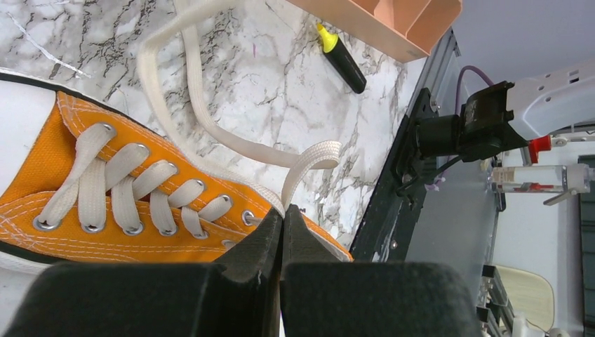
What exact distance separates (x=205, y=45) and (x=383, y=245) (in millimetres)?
323

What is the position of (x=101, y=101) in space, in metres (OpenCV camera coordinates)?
(-0.120, -0.043, 0.182)

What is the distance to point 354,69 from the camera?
35.6 centimetres

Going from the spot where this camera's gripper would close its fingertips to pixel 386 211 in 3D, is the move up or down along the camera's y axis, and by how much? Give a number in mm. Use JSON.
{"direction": "down", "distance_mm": 36}

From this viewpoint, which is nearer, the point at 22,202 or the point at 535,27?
the point at 22,202

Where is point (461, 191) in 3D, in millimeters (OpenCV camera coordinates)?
(347, 42, 652)

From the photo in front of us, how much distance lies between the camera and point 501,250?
219.3 centimetres

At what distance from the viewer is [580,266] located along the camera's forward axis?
74.36 inches

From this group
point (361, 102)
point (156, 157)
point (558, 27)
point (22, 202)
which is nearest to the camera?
point (22, 202)

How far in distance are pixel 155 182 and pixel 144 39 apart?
0.357 ft

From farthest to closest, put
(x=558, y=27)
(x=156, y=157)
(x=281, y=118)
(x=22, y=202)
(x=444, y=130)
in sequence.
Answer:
(x=558, y=27), (x=444, y=130), (x=281, y=118), (x=156, y=157), (x=22, y=202)

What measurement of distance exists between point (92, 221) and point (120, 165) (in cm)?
2.8

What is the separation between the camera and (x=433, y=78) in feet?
1.867

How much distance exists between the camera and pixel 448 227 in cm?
59.2

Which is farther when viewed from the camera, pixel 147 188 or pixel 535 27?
pixel 535 27

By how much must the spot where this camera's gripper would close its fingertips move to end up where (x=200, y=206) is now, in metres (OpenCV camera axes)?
(-0.048, 0.000, 0.017)

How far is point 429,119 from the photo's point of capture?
18.48 inches

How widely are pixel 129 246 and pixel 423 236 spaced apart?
0.462 meters

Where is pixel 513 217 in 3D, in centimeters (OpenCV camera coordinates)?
(161.8, 34.8, 228.0)

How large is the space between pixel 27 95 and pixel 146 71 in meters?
0.081

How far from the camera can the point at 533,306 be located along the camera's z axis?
1.832 meters

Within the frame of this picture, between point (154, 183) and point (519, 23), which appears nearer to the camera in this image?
point (154, 183)

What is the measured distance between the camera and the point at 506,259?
7.020 ft

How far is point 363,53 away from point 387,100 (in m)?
0.079

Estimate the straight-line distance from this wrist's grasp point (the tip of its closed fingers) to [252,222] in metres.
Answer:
0.041

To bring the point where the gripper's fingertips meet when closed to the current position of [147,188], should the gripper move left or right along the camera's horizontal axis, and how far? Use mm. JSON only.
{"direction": "left", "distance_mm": 67}

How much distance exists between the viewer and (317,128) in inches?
12.82
